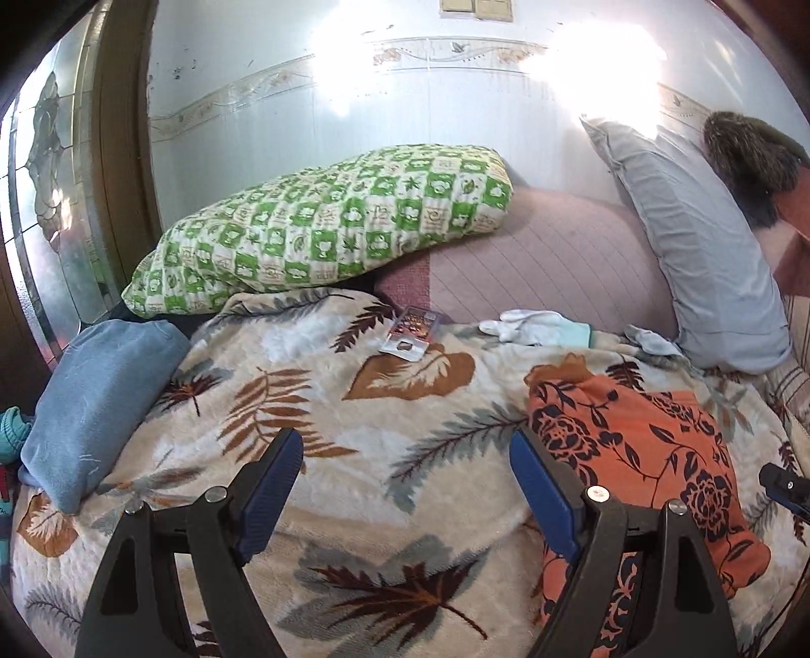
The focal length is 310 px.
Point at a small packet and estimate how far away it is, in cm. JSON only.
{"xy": [412, 334], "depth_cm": 42.6}
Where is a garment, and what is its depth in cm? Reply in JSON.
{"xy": [633, 446], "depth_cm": 19.9}
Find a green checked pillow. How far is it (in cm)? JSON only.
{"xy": [323, 228], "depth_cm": 38.4}
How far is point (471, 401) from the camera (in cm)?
33.8
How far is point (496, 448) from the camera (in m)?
0.285
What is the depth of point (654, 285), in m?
0.391
